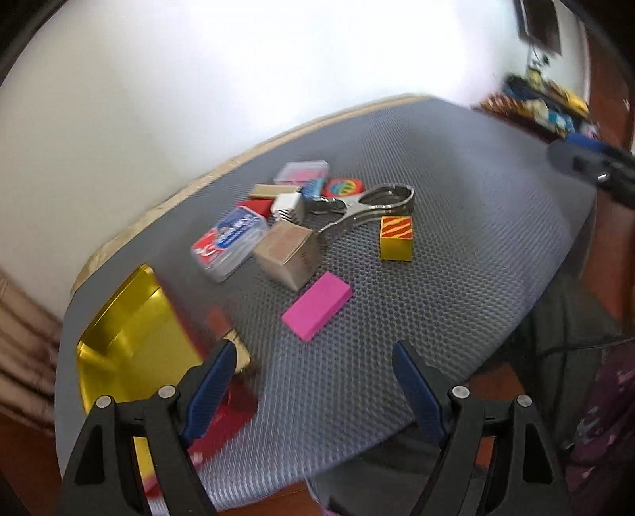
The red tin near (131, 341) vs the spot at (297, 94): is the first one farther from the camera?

No

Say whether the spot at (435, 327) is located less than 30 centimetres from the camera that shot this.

Yes

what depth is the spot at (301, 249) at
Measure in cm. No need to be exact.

About 22 centimetres

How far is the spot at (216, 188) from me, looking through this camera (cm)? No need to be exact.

About 44 centimetres

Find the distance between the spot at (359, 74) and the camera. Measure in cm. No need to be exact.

About 49 centimetres

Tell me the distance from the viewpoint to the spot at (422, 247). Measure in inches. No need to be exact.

About 9 inches

